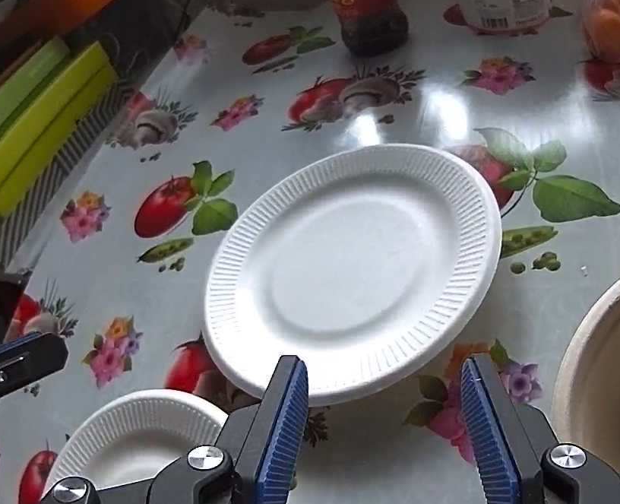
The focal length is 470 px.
How far does the white foam plate at (350, 274) lie from the point of view of this shot, in centimeters? A rough figure will do. Reply in plain English.
Around 26 centimeters.

How far is pixel (596, 464) from me, looking through this camera, in centimeters? A rough figure will do. Reply in plain English.
Approximately 7 centimeters.

please estimate depth for pixel (414, 30)
In centimeters, please. A rough figure will do. Reply in plain English.
The depth is 42 centimeters.

Under 13 centimeters from the camera, pixel (420, 473)? (Y/N)
N

how far away is pixel (414, 30) from pixel (596, 464)
In centimeters, please. A rough figure will do. Reply in plain English.
Somewhere around 44 centimeters.

